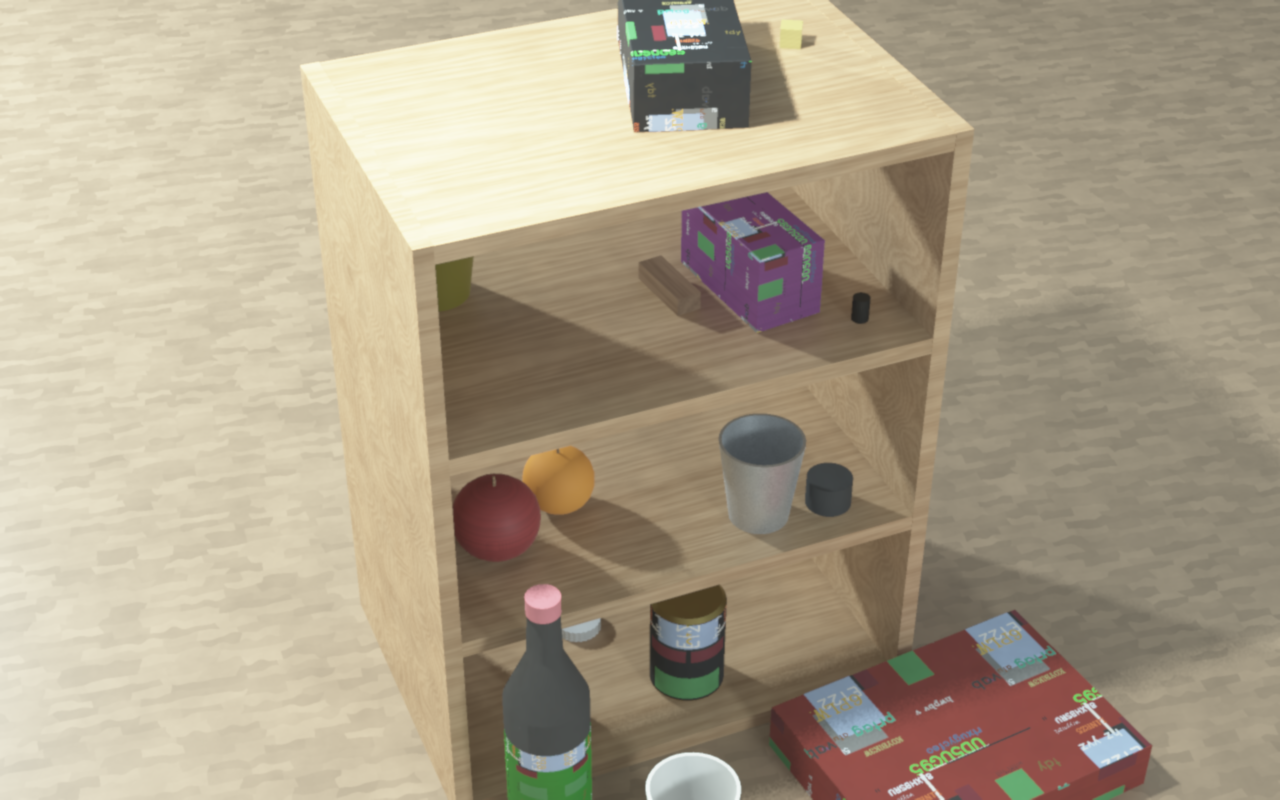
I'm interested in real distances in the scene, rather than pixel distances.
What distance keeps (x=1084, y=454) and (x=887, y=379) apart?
0.535 metres

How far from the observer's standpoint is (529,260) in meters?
1.799

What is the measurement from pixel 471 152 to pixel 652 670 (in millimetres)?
604

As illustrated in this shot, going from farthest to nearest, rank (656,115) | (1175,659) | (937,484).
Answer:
1. (937,484)
2. (1175,659)
3. (656,115)

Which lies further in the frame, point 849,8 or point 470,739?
point 849,8

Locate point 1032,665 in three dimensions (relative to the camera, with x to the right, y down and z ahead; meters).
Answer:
(0.383, 0.259, 1.900)

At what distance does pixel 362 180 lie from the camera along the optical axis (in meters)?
1.541

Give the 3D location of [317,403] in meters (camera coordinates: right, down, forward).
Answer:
(-0.385, 0.004, 2.325)

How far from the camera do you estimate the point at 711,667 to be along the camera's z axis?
1.889 meters

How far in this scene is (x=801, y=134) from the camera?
5.174 ft

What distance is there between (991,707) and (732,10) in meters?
0.709

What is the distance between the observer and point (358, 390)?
1770 mm

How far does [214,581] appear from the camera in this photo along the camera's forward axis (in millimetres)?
2073

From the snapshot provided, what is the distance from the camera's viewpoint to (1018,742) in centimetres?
181.9

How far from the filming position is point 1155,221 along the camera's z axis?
266.2 cm

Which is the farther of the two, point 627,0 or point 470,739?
point 470,739

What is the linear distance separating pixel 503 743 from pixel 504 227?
2.007 ft
